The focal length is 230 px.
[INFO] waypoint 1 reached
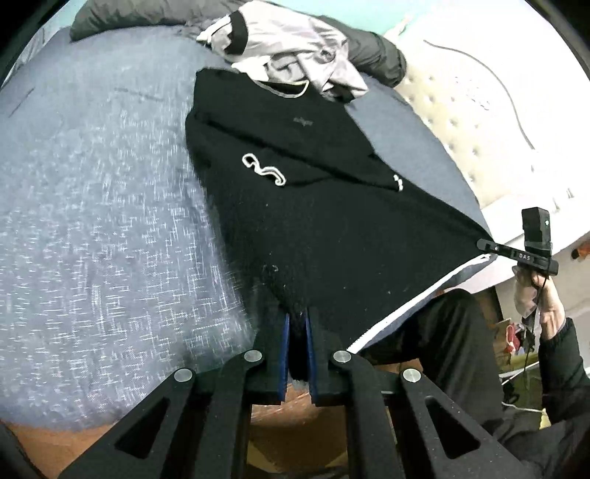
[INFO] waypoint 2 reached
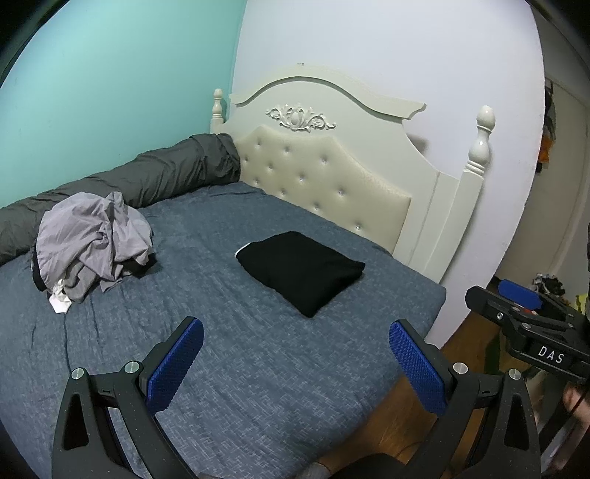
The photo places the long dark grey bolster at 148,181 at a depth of 87 centimeters.
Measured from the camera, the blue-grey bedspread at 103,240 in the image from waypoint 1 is 18 centimeters away.
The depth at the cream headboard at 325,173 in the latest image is 80 centimeters.
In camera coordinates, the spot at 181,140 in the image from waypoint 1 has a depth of 29 centimeters.
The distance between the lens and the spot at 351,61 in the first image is 84 centimeters.
